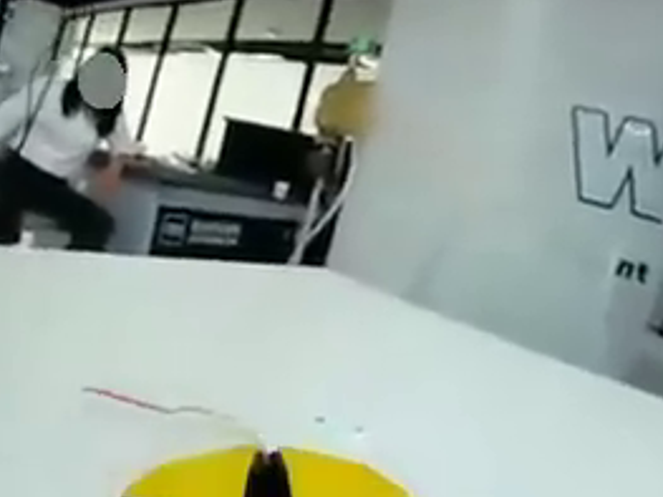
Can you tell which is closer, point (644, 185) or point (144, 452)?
point (144, 452)

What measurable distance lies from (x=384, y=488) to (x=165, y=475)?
41mm

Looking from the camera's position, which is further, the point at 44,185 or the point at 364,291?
the point at 44,185

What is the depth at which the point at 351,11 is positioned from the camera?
3903 mm

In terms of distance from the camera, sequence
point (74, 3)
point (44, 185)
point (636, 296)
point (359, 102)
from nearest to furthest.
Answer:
point (44, 185)
point (636, 296)
point (359, 102)
point (74, 3)

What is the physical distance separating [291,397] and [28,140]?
205.5 cm

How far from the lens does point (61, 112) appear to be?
6.688 feet

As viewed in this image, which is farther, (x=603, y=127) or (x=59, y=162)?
(x=603, y=127)

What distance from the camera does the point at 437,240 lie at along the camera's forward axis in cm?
277.1

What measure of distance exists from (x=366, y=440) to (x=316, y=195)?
2.492 m

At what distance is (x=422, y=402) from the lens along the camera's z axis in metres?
0.556

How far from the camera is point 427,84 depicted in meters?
2.801

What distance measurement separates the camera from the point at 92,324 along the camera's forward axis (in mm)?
495

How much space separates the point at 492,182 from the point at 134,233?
1.762m

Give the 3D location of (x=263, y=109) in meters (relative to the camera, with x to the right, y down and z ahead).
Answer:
(-0.556, -1.159, 4.315)

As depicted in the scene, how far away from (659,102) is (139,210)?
2.591 m

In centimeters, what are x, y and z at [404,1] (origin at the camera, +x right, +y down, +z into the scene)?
(46.6, -143.2, 286.8)

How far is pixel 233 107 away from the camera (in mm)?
4476

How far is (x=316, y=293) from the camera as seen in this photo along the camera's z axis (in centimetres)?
93.0

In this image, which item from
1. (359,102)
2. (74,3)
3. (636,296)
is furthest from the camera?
(74,3)

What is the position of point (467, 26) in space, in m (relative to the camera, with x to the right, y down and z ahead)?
(0.778, -1.189, 2.671)

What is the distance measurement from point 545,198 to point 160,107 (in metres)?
3.806

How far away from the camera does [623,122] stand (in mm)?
2370
